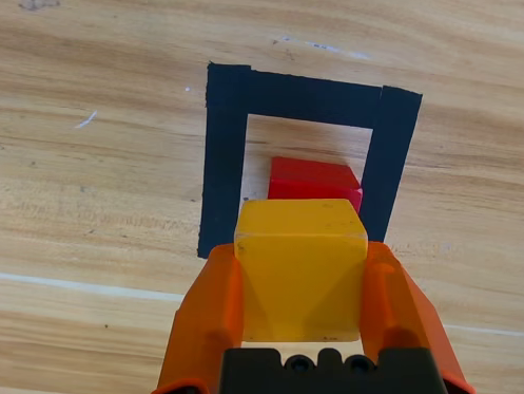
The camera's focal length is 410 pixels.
Let's figure out how wide the yellow cube at (299, 247) is. Around 1.5 inches.
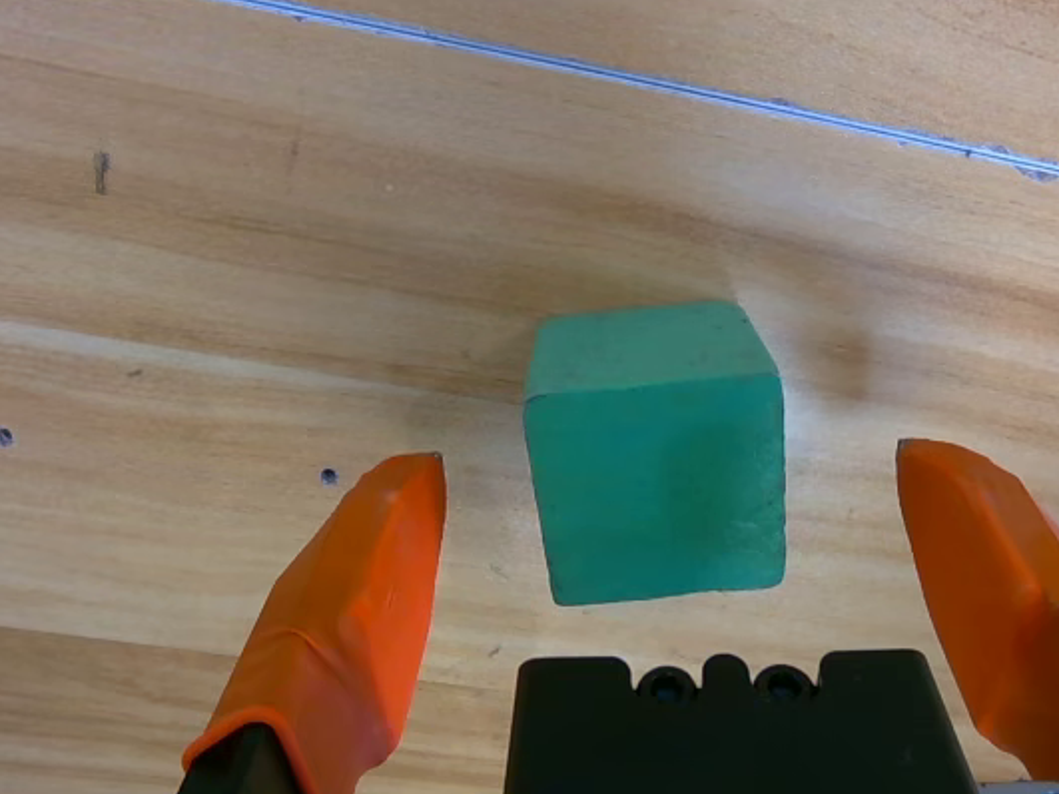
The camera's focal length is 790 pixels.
Let's figure out how wide the green cube at (655, 435) is. Around 1.6 inches.
